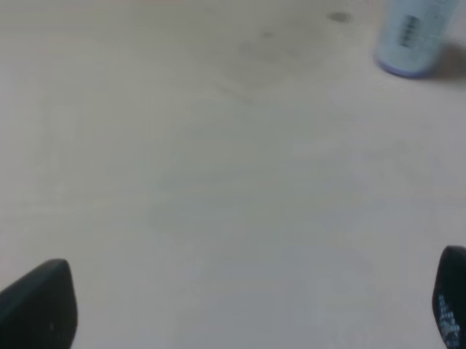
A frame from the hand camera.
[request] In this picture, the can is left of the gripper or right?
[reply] right
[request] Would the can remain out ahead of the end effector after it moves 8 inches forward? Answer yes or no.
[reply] yes
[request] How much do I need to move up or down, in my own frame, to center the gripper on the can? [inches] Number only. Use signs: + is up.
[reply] 1.2
